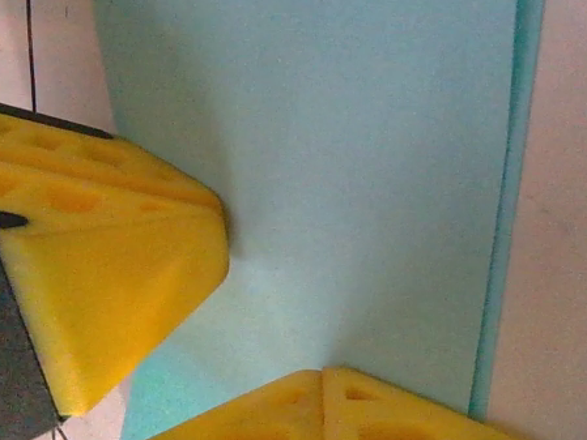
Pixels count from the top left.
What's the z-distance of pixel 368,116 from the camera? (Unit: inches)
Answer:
2.9 inches
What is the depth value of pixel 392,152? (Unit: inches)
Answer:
2.8 inches
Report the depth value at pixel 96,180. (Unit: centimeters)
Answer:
9.7 centimeters
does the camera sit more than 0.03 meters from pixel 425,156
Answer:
Yes
